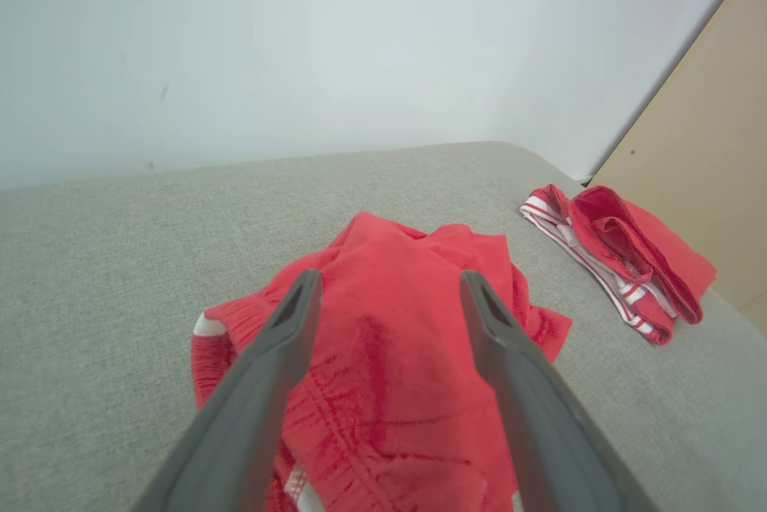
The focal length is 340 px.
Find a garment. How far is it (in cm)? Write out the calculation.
Pixel: (653, 274)
Edges: (543, 188), (700, 319)
Size in pixels = √((700 − 543)² + (319 − 188)²) = 204 px
True size ≈ 18.2 cm
Depth = focal length × true size ÷ size in pixels = 340 × 18.2 ÷ 204 = 30.3 cm
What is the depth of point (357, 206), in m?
0.30
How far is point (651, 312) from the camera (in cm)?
28.9
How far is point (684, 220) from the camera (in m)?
0.96
